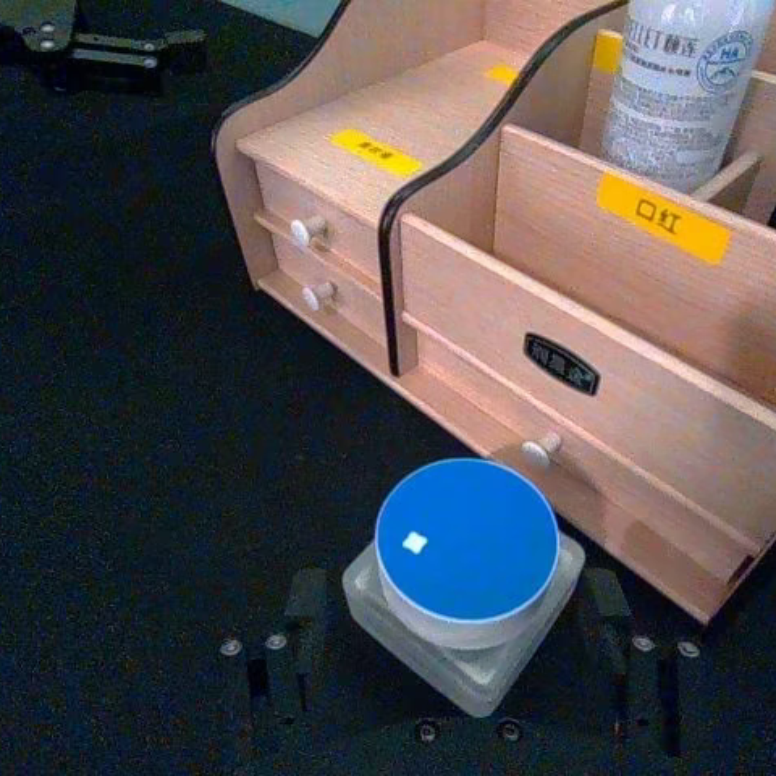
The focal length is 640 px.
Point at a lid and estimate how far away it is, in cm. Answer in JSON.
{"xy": [466, 534], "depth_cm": 18.5}
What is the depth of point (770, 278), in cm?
20.3
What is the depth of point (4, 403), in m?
0.296
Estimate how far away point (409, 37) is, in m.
0.333
